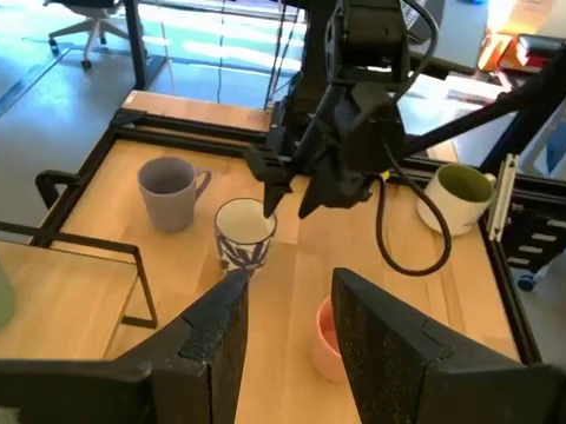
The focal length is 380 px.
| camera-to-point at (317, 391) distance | 49 centimeters |
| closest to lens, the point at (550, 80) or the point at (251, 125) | The point at (550, 80) |
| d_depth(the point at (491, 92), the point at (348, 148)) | 237 centimeters |
